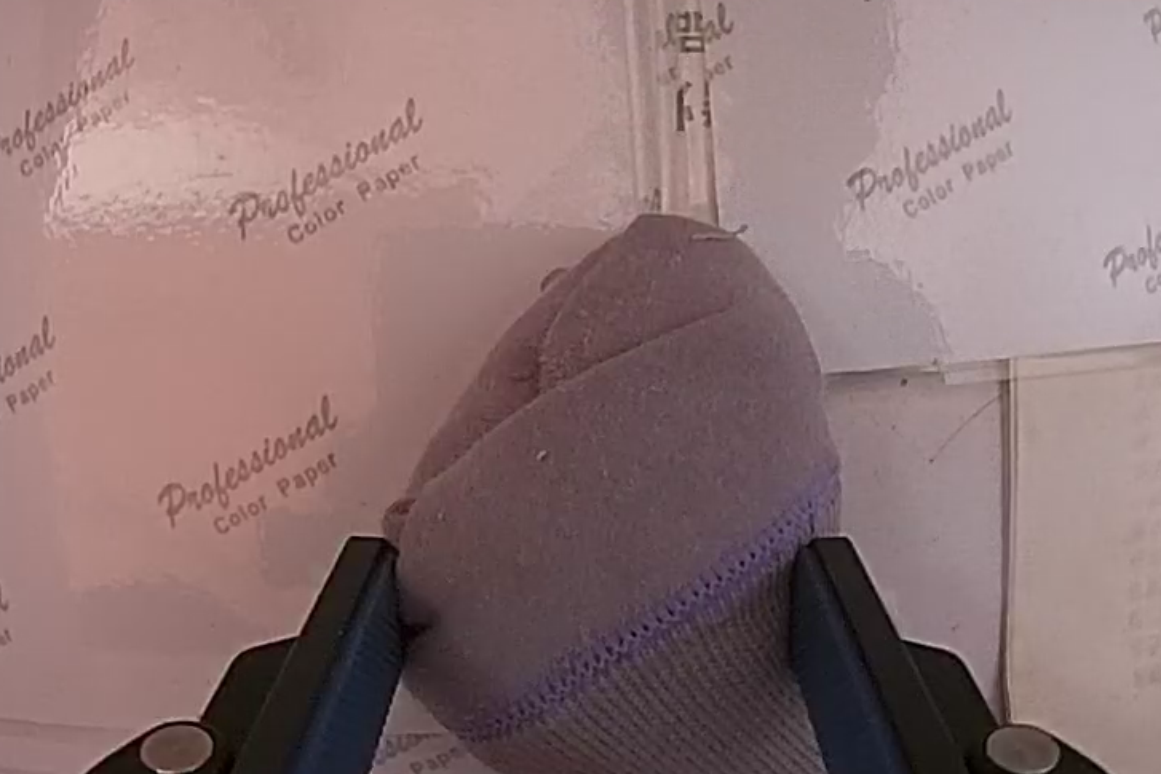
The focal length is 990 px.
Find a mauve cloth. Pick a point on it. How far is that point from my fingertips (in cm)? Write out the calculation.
Where the fingertips would meet: pixel (598, 545), depth ≈ 13.1 cm
Mauve cloth: pixel (602, 521), depth ≈ 11.2 cm
Forward = object depth − fingertip depth = 11.2 − 13.1 = -1.9 cm
Right of the fingertips ≈ 0.1 cm
Down from the fingertips ≈ -0.8 cm
Distance = √(forward² + right² + down²) = √((-1.9)² + 0.1² + (-0.8)²) = 2.1 cm
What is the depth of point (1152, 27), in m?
0.156
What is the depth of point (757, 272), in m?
0.132
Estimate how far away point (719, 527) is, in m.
0.111
